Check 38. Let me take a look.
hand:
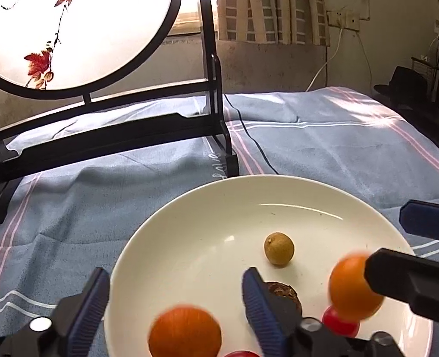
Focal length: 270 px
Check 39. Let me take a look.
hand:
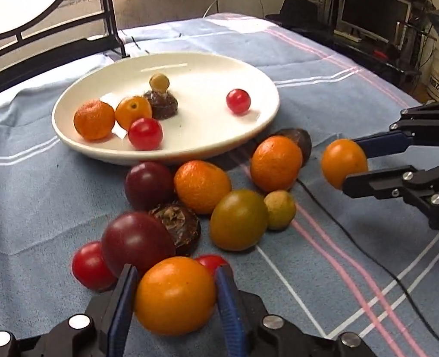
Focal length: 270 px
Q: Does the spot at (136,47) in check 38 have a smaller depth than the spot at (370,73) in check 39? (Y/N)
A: Y.
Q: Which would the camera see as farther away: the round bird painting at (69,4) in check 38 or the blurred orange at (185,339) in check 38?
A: The round bird painting.
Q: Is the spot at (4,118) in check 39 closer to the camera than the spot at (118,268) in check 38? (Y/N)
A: N.
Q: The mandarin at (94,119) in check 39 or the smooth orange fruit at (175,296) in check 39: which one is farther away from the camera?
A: The mandarin.
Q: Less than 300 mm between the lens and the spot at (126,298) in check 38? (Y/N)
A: Y.
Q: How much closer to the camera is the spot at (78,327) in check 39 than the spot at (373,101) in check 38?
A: 498 mm.
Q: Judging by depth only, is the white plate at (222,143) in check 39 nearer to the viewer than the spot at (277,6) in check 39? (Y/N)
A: Y.
